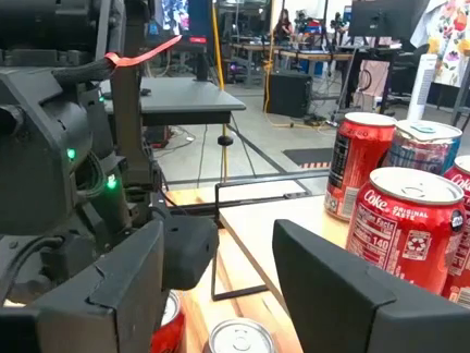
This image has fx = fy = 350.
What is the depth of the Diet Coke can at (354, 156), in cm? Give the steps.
Real size ≈ 12.6 cm
Endpoints: (327, 210), (376, 114)
Size in pixels = √((376 - 327)² + (210 - 114)²) = 108 px
Depth = focal length · real size / size in pixels = 350 · 12.6 / 108 = 40.8 cm
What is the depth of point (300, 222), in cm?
42.4
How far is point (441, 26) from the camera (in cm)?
463.5
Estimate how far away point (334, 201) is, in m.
0.425
